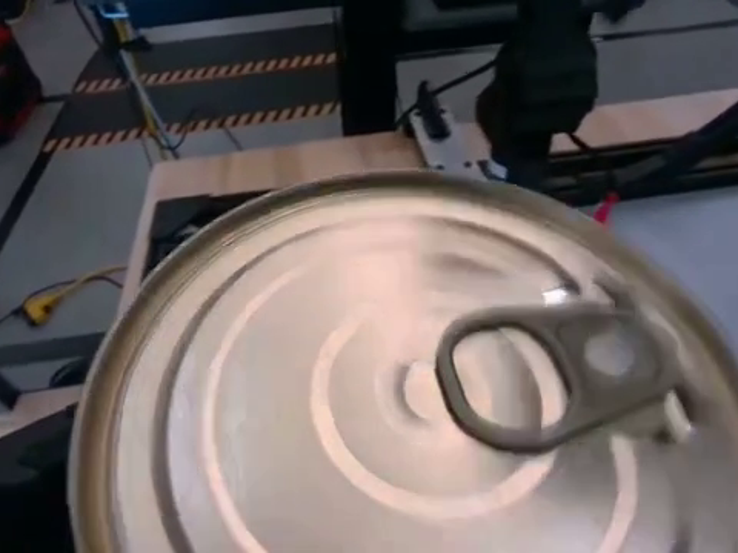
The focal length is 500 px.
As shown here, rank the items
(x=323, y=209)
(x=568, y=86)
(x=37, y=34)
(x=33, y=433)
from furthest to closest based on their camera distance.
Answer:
(x=37, y=34) > (x=568, y=86) > (x=323, y=209) > (x=33, y=433)

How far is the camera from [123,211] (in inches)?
74.60

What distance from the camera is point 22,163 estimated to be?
214.0 cm

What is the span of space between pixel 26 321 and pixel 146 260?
1406 mm

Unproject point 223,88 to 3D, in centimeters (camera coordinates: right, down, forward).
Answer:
(-72.8, -93.9, 246.0)

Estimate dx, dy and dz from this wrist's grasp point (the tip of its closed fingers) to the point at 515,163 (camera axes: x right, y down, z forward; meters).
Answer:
(0.135, -0.129, 0.377)

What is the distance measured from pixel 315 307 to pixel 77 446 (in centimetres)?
3.8

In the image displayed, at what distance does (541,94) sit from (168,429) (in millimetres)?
424

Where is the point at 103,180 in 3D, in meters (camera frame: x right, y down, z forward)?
(-1.110, -0.401, 2.030)

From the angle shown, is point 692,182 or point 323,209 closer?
point 323,209

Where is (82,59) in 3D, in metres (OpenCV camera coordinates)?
(-1.659, -1.257, 2.799)

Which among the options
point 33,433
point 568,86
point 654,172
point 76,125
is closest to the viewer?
point 33,433

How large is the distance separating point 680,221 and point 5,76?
2879mm

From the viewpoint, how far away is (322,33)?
2821 millimetres

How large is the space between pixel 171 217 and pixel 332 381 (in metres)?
0.493

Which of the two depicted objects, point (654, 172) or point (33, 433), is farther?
point (654, 172)

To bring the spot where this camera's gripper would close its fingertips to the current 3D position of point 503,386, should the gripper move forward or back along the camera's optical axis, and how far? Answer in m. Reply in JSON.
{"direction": "back", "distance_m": 0.038}

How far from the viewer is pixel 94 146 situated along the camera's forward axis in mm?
2207

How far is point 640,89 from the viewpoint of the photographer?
2296mm

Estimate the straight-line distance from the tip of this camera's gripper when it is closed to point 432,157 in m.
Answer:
0.483

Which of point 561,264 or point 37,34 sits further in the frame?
point 37,34

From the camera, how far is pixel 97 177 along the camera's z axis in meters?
2.048

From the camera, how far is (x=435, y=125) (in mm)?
594

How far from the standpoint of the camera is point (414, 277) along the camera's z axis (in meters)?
0.082

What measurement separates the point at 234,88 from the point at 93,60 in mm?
1013

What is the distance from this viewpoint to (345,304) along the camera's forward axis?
8.0cm

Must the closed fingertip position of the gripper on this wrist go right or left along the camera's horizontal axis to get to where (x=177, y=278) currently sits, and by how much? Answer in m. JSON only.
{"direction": "left", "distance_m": 0.036}
